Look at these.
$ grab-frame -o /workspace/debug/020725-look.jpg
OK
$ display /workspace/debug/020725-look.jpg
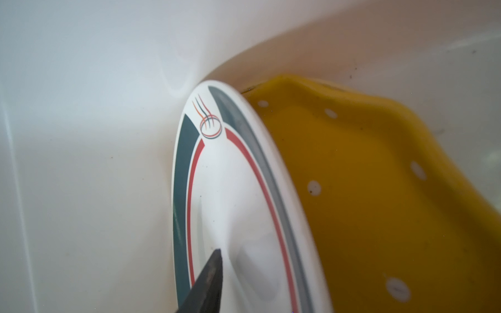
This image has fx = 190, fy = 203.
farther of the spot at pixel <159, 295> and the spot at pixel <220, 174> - the spot at pixel <159, 295>
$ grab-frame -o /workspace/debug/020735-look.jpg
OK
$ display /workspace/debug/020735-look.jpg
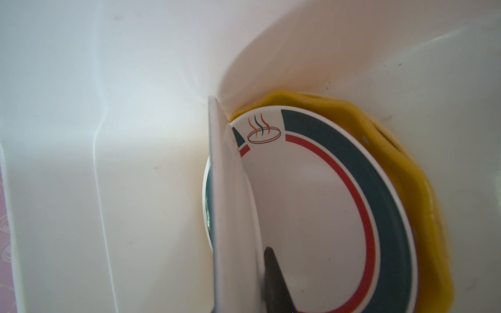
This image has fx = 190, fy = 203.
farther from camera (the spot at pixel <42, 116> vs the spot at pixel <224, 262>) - the spot at pixel <42, 116>
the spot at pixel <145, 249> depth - 7 in
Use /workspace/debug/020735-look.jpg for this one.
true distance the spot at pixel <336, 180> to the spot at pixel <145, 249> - 7 in
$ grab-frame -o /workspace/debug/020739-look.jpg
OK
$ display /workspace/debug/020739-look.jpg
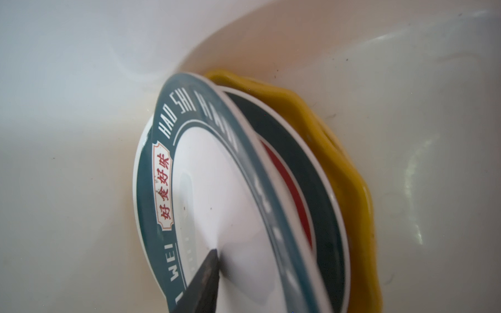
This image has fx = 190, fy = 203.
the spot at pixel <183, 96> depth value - 4 in
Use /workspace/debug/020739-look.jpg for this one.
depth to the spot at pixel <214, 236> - 4 in
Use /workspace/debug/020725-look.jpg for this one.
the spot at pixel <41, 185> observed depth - 5 in
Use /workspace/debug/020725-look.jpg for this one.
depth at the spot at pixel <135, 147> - 6 in
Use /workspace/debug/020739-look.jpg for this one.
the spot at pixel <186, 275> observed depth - 5 in
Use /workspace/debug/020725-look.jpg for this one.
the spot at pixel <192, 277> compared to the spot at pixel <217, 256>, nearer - the spot at pixel <217, 256>
